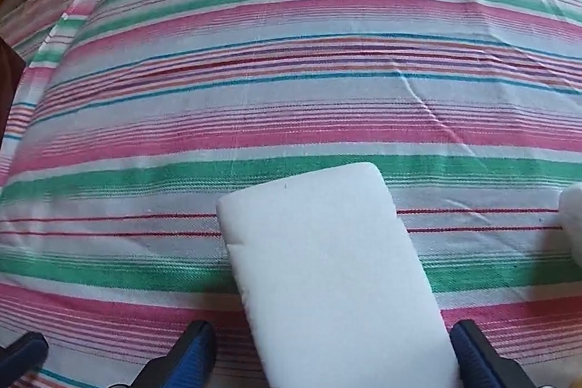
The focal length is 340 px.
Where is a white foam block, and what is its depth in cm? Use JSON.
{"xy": [338, 313], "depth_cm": 9.4}
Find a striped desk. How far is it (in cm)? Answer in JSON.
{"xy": [338, 72], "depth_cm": 15.3}
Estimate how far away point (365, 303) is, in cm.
9.5
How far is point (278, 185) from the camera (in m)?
0.105
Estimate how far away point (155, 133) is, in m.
0.148
